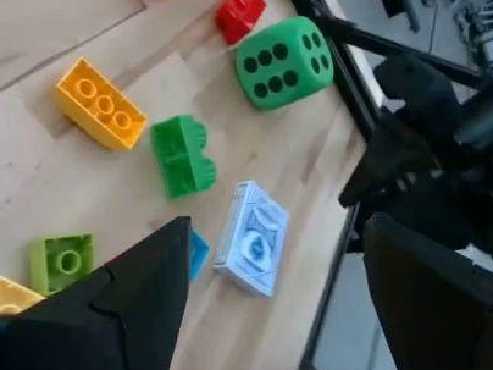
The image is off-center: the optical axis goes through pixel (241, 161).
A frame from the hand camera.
1. How is the green die positioned relative to the gripper's fingertips? Answer with x, y, z in inches, where the camera axes are x forward, y right, z down.
11.4, 1.2, -4.7
